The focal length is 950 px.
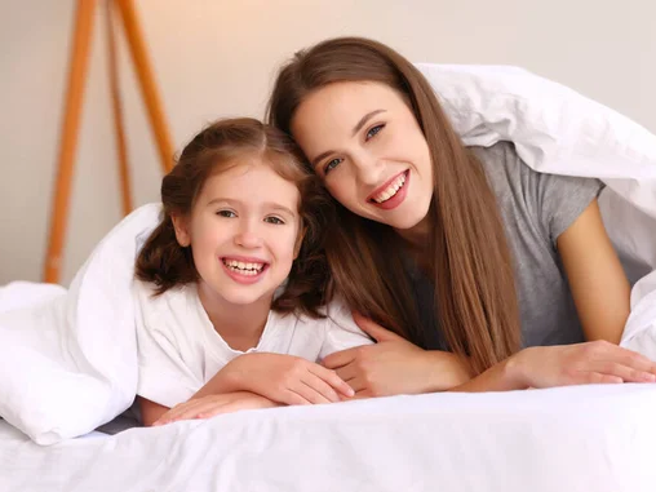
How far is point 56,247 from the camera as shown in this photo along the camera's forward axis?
2475 millimetres

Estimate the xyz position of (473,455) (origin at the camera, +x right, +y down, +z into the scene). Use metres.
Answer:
(0.15, 0.21, 0.97)

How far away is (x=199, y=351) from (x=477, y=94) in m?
0.59

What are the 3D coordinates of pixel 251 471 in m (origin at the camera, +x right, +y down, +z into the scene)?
(-0.08, 0.25, 1.05)

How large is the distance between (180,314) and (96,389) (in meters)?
0.23

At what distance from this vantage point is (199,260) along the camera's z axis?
143cm

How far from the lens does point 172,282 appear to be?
1.49 m

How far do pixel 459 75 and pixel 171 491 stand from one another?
832mm

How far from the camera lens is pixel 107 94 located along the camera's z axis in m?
2.81

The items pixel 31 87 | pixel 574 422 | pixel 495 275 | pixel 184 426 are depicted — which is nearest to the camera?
pixel 574 422

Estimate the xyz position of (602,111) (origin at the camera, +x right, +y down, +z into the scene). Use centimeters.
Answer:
(42, -20, 146)

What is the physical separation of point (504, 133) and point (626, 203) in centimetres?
23

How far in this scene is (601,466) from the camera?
36.2 inches

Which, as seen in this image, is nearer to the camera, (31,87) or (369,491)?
(369,491)

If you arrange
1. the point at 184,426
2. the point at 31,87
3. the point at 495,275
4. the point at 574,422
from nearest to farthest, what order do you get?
the point at 574,422 → the point at 184,426 → the point at 495,275 → the point at 31,87

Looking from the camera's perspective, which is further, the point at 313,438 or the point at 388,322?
the point at 388,322

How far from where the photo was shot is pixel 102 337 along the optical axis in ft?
4.48

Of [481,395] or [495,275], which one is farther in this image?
[495,275]

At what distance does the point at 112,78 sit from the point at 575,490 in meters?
2.12

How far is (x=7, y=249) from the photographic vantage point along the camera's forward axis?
9.89ft

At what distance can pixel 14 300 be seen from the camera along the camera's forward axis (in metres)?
1.78

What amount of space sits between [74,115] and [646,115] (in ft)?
4.59

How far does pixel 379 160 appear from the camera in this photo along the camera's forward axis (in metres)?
1.40
